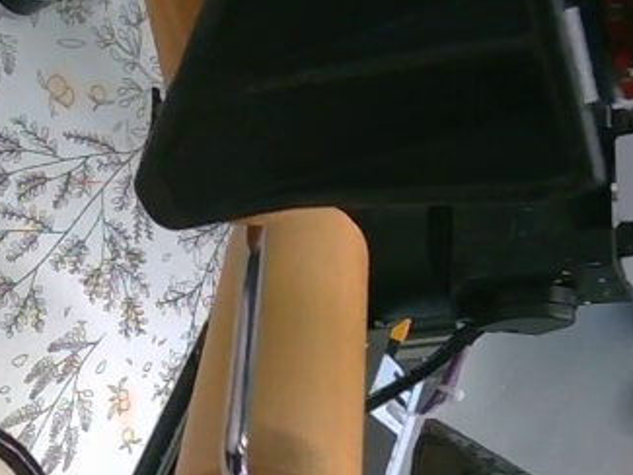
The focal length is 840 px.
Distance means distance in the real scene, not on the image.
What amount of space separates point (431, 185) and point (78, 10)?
0.267 m

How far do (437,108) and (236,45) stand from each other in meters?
0.032

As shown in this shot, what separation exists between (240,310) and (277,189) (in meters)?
0.052

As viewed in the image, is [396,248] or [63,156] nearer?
[63,156]

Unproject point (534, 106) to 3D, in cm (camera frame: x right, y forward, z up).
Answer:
(2.9, 12.2, 1.7)

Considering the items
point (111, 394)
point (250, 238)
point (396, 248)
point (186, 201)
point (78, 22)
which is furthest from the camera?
point (396, 248)

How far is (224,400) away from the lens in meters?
0.174

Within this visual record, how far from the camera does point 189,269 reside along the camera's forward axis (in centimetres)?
37.6

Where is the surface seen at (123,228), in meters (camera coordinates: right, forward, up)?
(-0.082, 0.352, 0.004)

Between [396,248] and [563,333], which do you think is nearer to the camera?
[396,248]

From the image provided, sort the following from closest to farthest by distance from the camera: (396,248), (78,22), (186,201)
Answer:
1. (186,201)
2. (78,22)
3. (396,248)

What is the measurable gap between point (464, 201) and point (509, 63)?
2.3 cm

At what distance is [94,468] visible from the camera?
0.318 metres

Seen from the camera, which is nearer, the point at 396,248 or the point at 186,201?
the point at 186,201

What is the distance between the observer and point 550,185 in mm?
125

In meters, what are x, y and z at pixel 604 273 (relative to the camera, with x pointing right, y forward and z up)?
(0.111, 0.347, -0.015)

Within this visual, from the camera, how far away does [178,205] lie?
0.153 metres

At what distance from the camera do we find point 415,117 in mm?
133

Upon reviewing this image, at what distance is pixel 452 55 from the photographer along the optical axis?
123 mm

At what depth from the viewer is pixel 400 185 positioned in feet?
0.449

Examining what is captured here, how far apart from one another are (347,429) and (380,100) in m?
0.077

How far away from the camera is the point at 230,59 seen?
0.133 m

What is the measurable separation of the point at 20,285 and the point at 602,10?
0.799 feet
